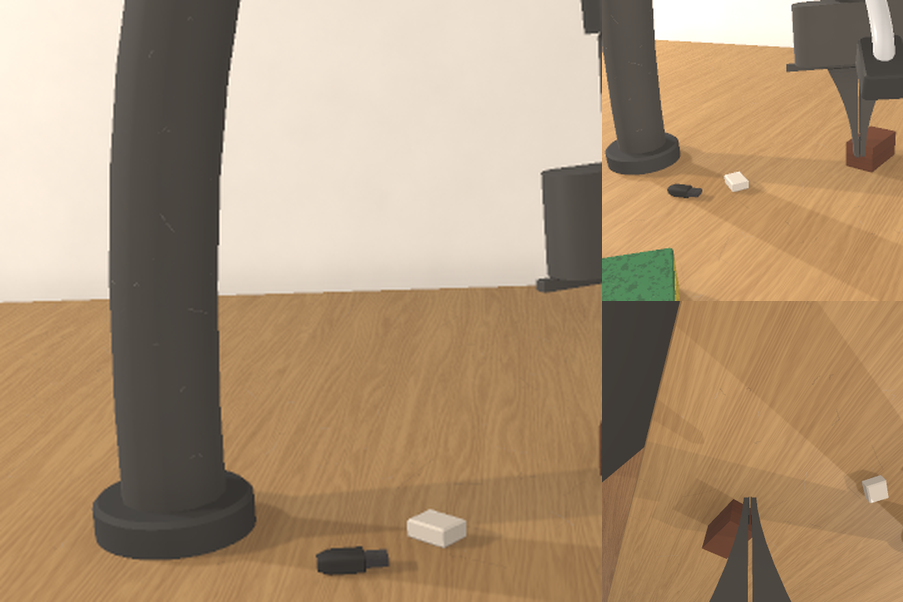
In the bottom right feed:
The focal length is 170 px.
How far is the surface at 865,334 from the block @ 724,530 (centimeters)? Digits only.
20.0
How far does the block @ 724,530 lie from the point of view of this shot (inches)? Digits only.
7.0
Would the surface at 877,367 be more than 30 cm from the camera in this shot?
No.
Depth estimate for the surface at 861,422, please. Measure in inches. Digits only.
5.9
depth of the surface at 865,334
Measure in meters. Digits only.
0.120
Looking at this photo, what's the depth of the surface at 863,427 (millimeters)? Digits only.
153
